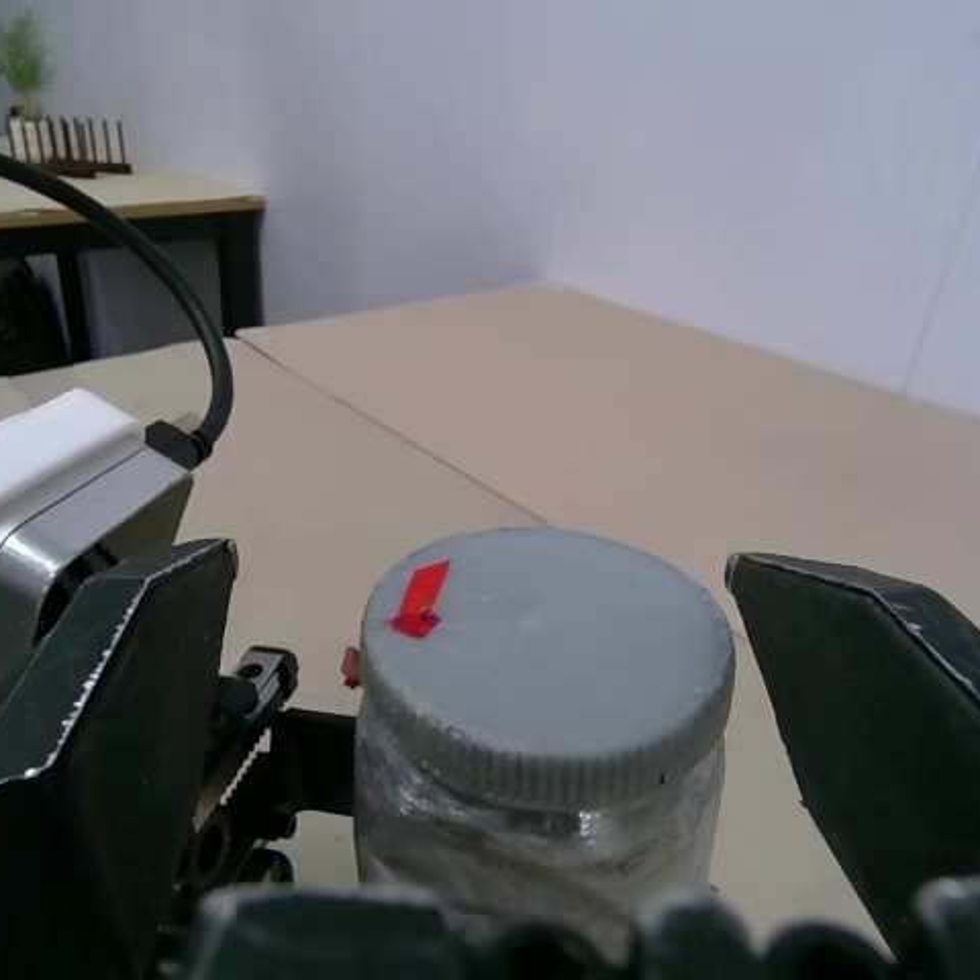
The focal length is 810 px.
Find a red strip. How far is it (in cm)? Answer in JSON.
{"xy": [417, 617], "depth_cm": 9.7}
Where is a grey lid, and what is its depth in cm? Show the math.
Pixel: (566, 684)
Edge pixels: (364, 667), (733, 667)
Size in the image = 733 - 364 = 369 px
Real size ~ 4.3 cm
Depth = focal length * real size / size in the image = 810 * 4.3 / 369 = 9.4 cm
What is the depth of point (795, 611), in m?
0.09
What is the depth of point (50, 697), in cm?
6.2
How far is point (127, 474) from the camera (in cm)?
13.7
